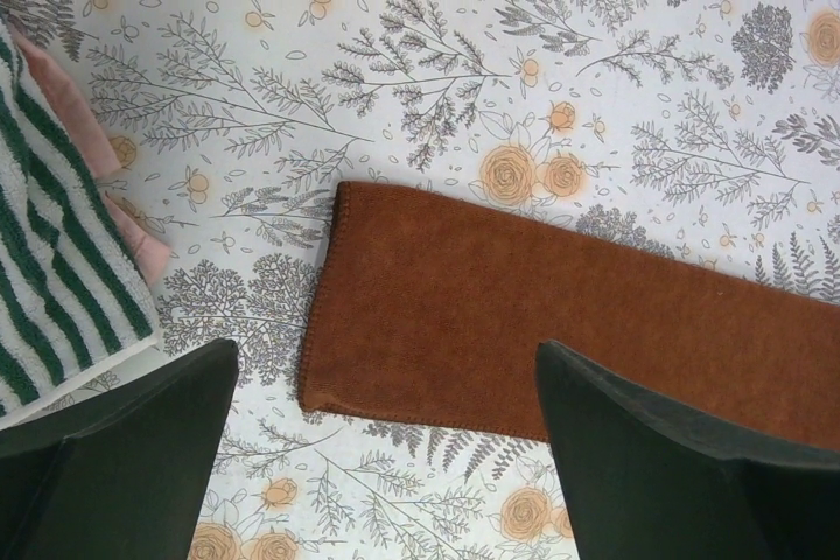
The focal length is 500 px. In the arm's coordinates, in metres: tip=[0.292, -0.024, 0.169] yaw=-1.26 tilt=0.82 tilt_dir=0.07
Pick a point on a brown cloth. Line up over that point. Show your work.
Brown cloth: at (459, 282)
Spot straight below the gripper: (325, 296)
Offset right in the image ≈ 0.085 m
Offset up in the image ≈ 0.006 m
Image right, in the arm's axes = (cos(yaw), sin(yaw)) = (cos(-1.26), sin(-1.26)) = (0.306, -0.952)
Image up, in the arm's axes = (-sin(yaw), cos(yaw)) = (0.952, 0.306)
Move = offset right · image right + offset up · image up = 0.085 · (0.306, -0.952) + 0.006 · (0.952, 0.306) = (0.032, -0.079) m
New position = tip + move = (0.292, -0.024) + (0.032, -0.079) = (0.324, -0.103) m
Distance to move = √(0.032² + (-0.079)²) = 0.085 m
Already lined up (within 0.02 m)? 0.085 ≥ 0.02, so no
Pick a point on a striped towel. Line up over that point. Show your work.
Striped towel: at (26, 306)
Spot straight below the gripper: (325, 296)
Offset right in the image ≈ -0.147 m
Offset up in the image ≈ 0.002 m
Image right, in the arm's axes = (cos(yaw), sin(yaw)) = (cos(-1.26), sin(-1.26)) = (0.306, -0.952)
Image up, in the arm's axes = (-sin(yaw), cos(yaw)) = (0.952, 0.306)
Move = offset right · image right + offset up · image up = -0.147 · (0.306, -0.952) + 0.002 · (0.952, 0.306) = (-0.043, 0.141) m
New position = tip + move = (0.292, -0.024) + (-0.043, 0.141) = (0.249, 0.117) m
Distance to move = √((-0.043)² + 0.141²) = 0.147 m
Already lined up (within 0.02 m)? 0.147 ≥ 0.02, so no
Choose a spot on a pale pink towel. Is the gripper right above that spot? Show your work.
Pale pink towel: at (63, 96)
Spot straight below the gripper: (325, 296)
Offset right in the image ≈ -0.134 m
Offset up in the image ≈ 0.107 m
Image right, in the arm's axes = (cos(yaw), sin(yaw)) = (cos(-1.26), sin(-1.26)) = (0.306, -0.952)
Image up, in the arm's axes = (-sin(yaw), cos(yaw)) = (0.952, 0.306)
Move = offset right · image right + offset up · image up = -0.134 · (0.306, -0.952) + 0.107 · (0.952, 0.306) = (0.061, 0.160) m
New position = tip + move = (0.292, -0.024) + (0.061, 0.160) = (0.353, 0.136) m
Distance to move = √(0.061² + 0.160²) = 0.171 m
Lined up (within 0.02 m)? 0.171 ≥ 0.02, so no
